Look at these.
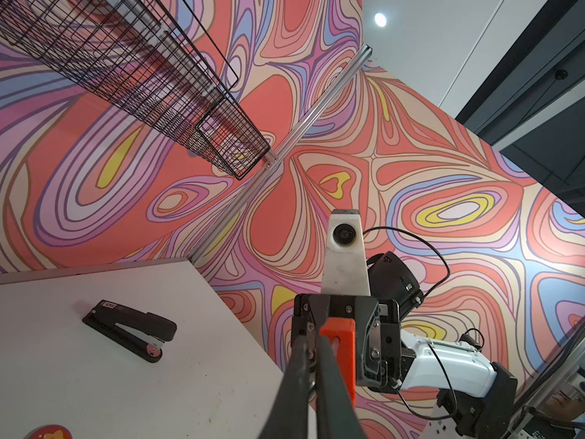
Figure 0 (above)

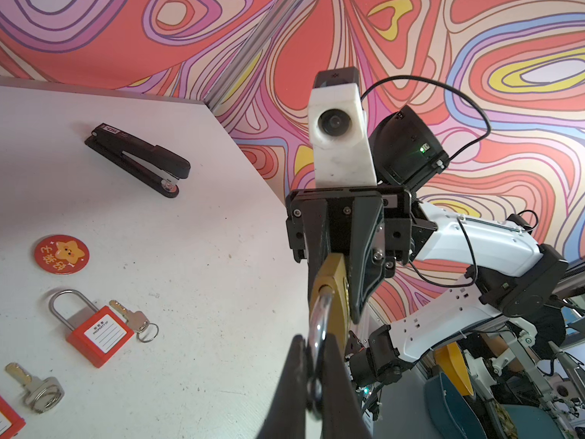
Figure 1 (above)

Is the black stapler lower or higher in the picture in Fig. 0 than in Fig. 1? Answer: lower
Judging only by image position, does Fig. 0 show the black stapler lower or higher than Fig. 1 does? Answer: lower
